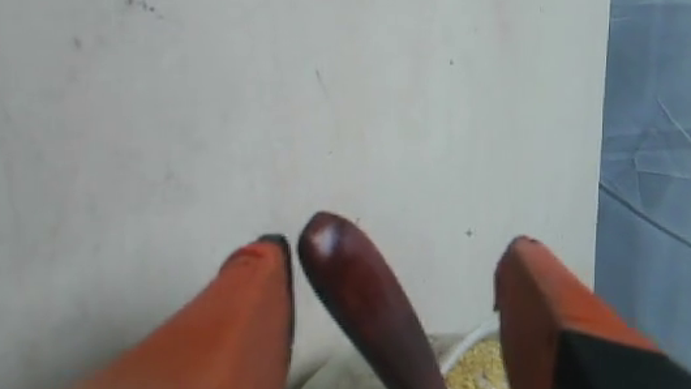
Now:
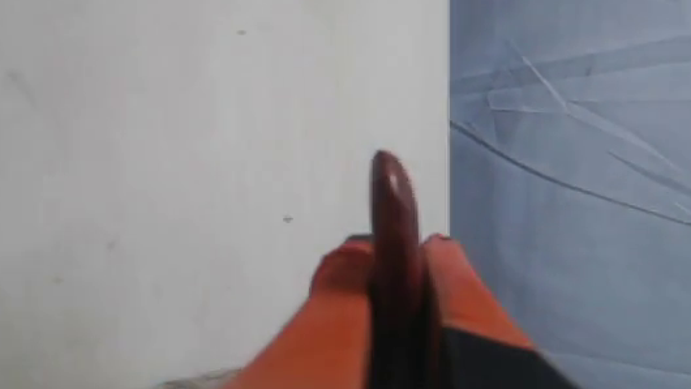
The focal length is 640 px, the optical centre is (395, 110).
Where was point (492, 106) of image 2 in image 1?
[638, 168]
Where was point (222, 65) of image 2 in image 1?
[436, 88]
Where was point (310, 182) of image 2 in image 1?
[487, 204]
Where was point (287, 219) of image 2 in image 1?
[469, 233]
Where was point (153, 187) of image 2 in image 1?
[383, 179]
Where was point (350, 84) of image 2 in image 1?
[523, 121]
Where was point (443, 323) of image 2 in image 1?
on the gripper
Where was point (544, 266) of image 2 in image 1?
[686, 340]
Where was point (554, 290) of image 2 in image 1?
out of view
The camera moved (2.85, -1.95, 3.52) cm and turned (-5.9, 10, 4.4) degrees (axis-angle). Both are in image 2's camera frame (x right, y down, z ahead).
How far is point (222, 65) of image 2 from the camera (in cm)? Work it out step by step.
Match in image 1: (436, 88)
Lens distortion: small
Corrected for the turn = (436, 88) rotated by (5.9, -10, -4.4) degrees = (319, 22)
Shift in x = 319 - 222 = 97 px
Pixels from centre = 319 - 395 = -76 px
Depth = (focal length * move right - pixels from centre * move ahead) / shift = (640 * 2.85 - (-76) * 3.52) / 97 = (1824 - (-267.52)) / 97 = 2091.52 / 97 = 21.6 cm
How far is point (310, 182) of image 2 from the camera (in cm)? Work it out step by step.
Match in image 1: (487, 204)
Lens distortion: small
Corrected for the turn = (487, 204) rotated by (5.9, -10, -4.4) degrees = (379, 134)
Shift in x = 379 - 310 = 69 px
Pixels from centre = 379 - 395 = -16 px
Depth = (focal length * move right - pixels from centre * move ahead) / shift = (640 * 2.85 - (-16) * 3.52) / 69 = (1824 - (-56.32)) / 69 = 1880.32 / 69 = 27.3 cm
